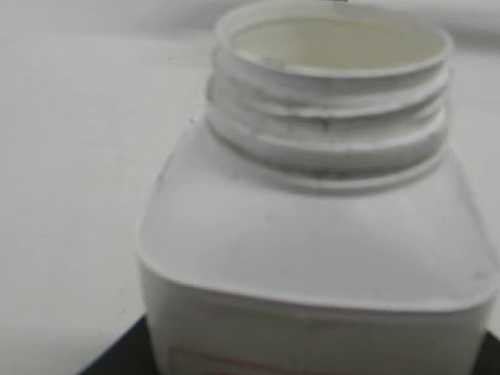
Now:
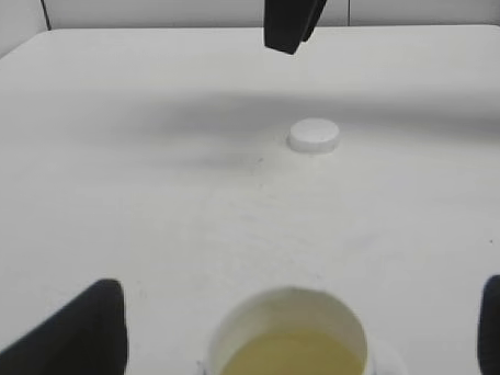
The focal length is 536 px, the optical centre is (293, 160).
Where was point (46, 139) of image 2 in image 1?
[31, 19]
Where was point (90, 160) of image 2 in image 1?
[78, 40]
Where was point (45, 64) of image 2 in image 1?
out of view
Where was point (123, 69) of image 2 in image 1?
out of view
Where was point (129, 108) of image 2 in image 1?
out of view
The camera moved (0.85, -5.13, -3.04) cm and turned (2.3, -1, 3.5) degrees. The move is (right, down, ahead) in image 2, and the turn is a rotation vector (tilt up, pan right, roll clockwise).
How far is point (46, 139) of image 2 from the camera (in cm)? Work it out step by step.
In image 1: (31, 19)
Lens distortion: small
Corrected for the turn = (31, 19) rotated by (-2.3, 1, -3.5) degrees = (37, 58)
Shift in y = 58 - 139 = -81 px
Pixels from centre = 58 - 160 = -102 px
Depth = (focal length * move down - pixels from centre * move ahead) / shift = (536 * (-5.13) - (-102) * (-3.04)) / (-81) = (-2749.68 - 310.08) / (-81) = -3059.76 / (-81) = 37.8 cm
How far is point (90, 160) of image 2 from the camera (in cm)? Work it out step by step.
In image 1: (78, 40)
Lens distortion: small
Corrected for the turn = (78, 40) rotated by (-2.3, 1, -3.5) degrees = (84, 76)
Shift in y = 76 - 160 = -84 px
Pixels from centre = 76 - 160 = -84 px
Depth = (focal length * move down - pixels from centre * move ahead) / shift = (536 * (-5.13) - (-84) * (-3.04)) / (-84) = (-2749.68 - 255.36) / (-84) = -3005.04 / (-84) = 35.8 cm
